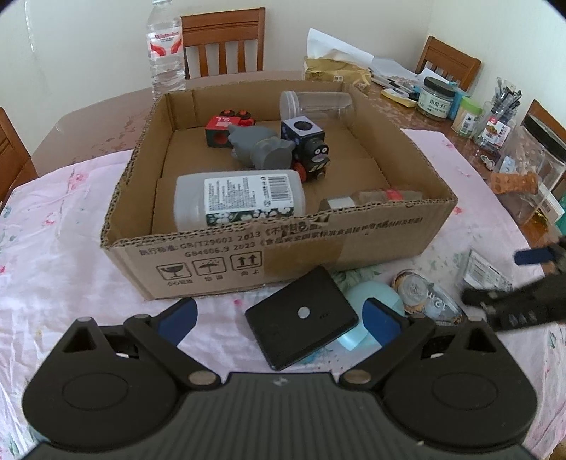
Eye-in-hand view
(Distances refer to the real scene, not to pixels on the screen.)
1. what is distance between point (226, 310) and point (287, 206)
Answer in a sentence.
The segment joining point (226, 310) and point (287, 206) has a length of 0.092 metres.
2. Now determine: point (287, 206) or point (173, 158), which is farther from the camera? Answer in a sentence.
Between point (287, 206) and point (173, 158), the greater distance from the camera belongs to point (173, 158).
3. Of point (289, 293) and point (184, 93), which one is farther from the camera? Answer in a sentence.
Between point (184, 93) and point (289, 293), the more distant from the lens is point (184, 93).
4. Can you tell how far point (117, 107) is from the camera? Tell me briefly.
Point (117, 107) has a depth from the camera of 0.426 metres.
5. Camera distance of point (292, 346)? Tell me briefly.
The depth of point (292, 346) is 0.162 metres.
